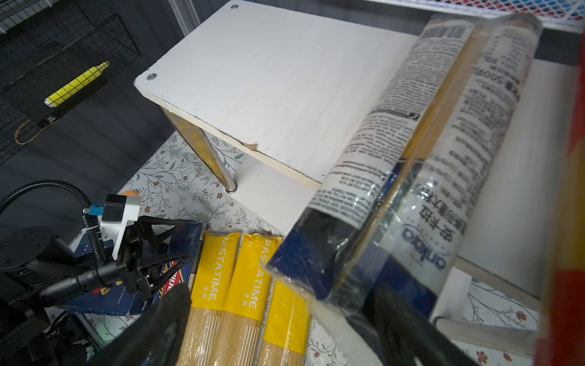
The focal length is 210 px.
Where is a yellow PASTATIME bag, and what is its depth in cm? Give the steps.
Location: (289, 318)
Opposite edges: (269, 313), (309, 321)
Span in pixels = √((309 - 269)² + (321 - 313)²) = 41 px
Real span ≈ 7.9 cm
Depth = focal length · real span / span in pixels = 210 · 7.9 / 41 = 40.5 cm
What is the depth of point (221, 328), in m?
0.396
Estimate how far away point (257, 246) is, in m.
0.458
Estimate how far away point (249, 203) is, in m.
0.467
